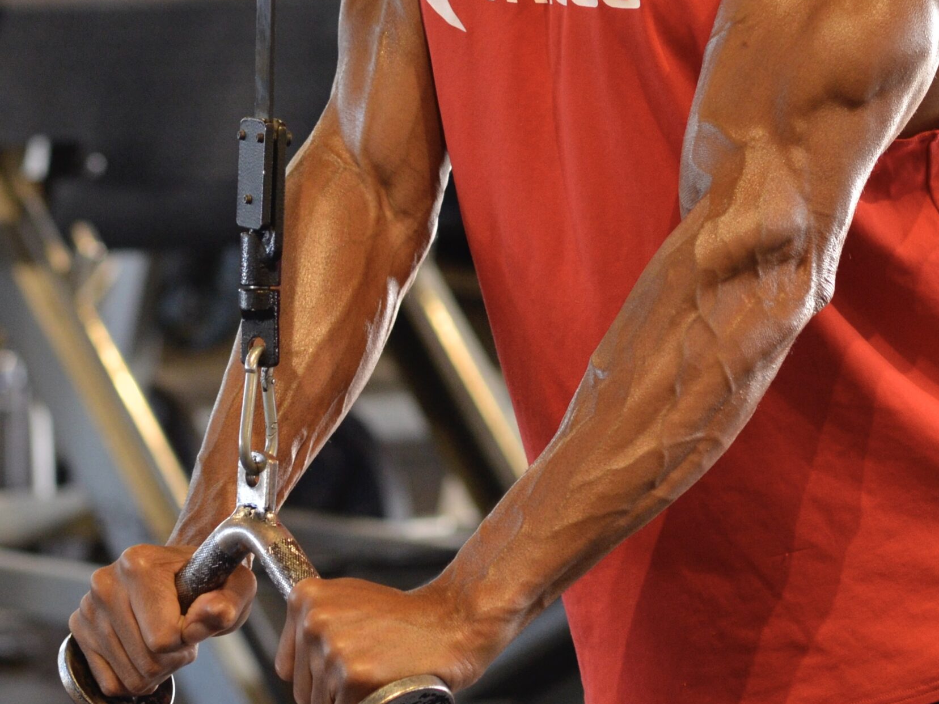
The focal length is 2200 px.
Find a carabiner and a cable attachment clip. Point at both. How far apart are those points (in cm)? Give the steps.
Carabiner: at (248, 415), depth ≈ 142.3 cm
Cable attachment clip: at (260, 229), depth ≈ 144.4 cm
Difference across the image ≈ 12.1 cm
Depth difference = 144.4 - 142.3 = 2.1 cm
Distance = √(difference across the image² + depth difference²) = √(12.1² + 2.1²) = 12.3 cm
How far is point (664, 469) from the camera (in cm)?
129.5
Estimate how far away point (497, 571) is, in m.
1.29
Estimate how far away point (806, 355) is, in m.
1.47
